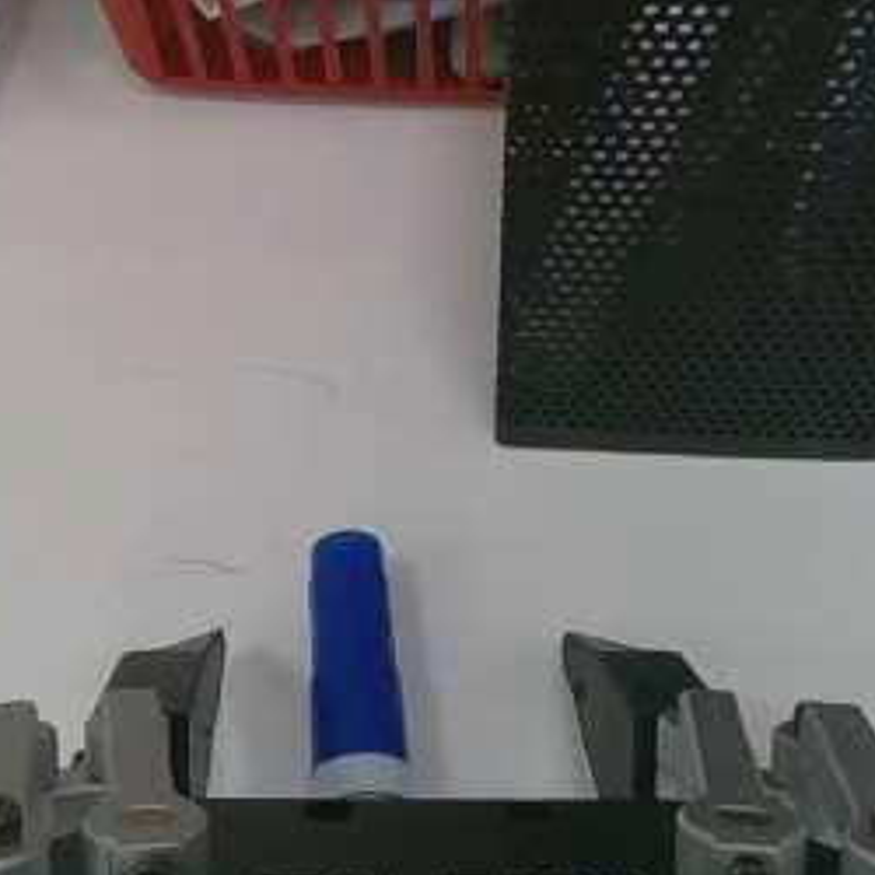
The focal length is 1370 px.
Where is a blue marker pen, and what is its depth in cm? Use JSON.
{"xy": [348, 645], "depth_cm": 21.7}
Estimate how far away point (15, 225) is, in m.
0.314
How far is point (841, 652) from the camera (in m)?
0.229
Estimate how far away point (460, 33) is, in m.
0.318
